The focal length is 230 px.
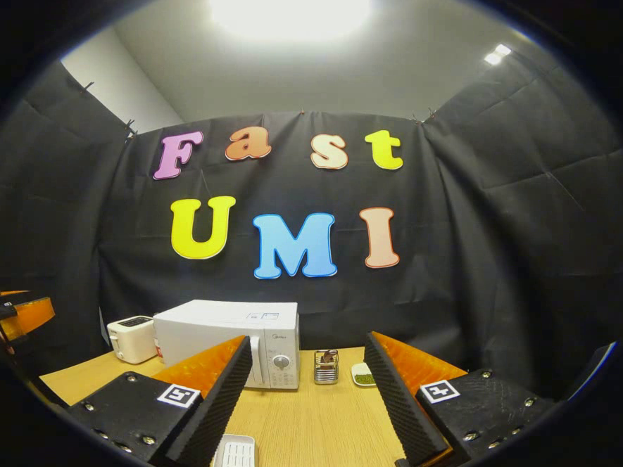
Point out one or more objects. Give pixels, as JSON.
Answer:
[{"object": "white tray", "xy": [236, 457]}]

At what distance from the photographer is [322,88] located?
6.279ft

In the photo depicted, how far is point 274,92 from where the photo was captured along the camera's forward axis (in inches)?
77.43

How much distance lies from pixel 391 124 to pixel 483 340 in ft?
4.352

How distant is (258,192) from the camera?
973mm

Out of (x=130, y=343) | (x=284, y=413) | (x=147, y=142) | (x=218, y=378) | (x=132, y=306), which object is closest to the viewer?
(x=218, y=378)

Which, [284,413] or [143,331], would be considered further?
[143,331]

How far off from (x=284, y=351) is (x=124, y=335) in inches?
21.19

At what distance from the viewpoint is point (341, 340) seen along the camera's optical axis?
85.1cm

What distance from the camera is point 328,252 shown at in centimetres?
93.6

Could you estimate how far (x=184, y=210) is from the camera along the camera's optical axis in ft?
3.047

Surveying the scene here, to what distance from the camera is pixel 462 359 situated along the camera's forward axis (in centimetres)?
68.7

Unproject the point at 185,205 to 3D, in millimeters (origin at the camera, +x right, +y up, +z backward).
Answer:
(-588, 158, -934)

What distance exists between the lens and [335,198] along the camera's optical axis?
0.986 metres

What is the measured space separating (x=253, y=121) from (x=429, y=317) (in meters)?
1.423

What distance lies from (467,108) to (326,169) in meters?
0.819

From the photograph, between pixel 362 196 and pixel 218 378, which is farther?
pixel 362 196

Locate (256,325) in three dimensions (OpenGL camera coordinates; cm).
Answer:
(-13.7, -26.0, -51.1)
